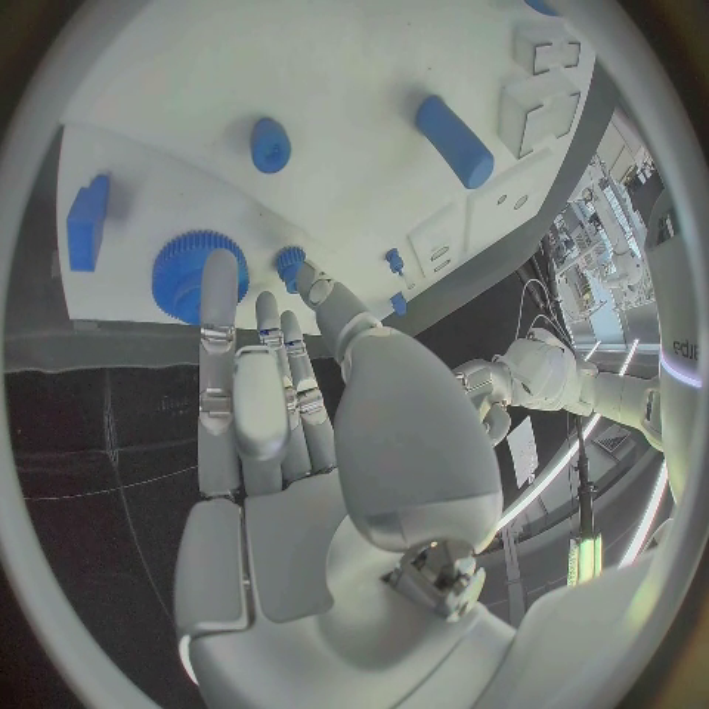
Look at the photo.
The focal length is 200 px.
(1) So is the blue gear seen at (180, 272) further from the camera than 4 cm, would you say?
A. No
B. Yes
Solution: B.
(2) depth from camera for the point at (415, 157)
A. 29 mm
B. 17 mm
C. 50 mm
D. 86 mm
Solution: D.
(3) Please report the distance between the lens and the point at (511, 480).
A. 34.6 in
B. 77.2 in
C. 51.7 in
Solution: A.
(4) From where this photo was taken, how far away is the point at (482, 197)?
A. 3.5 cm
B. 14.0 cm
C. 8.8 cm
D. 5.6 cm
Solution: B.
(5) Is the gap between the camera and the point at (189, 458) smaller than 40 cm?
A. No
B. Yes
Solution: A.
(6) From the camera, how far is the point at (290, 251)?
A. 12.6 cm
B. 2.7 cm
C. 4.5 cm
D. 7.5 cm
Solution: A.
